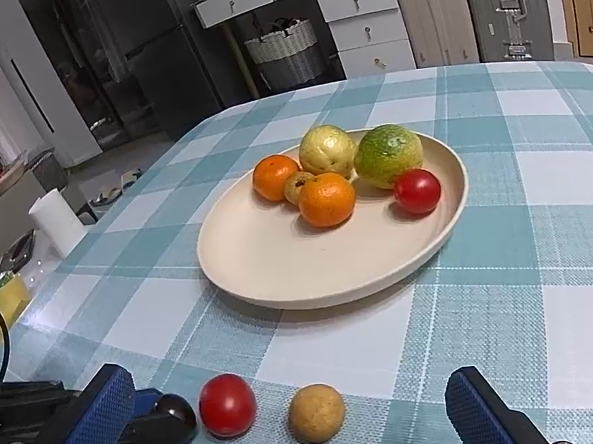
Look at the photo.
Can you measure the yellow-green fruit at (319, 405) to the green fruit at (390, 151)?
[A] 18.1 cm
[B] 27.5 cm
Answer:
A
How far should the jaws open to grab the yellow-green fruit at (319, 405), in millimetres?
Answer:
25 mm
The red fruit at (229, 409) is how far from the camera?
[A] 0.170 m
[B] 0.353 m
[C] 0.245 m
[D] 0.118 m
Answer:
A
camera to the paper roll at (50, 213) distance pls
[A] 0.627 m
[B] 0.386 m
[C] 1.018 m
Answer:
A
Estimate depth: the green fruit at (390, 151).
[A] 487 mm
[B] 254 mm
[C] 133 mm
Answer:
B
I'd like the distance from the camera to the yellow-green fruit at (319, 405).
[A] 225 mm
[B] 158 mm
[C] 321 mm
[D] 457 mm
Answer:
B
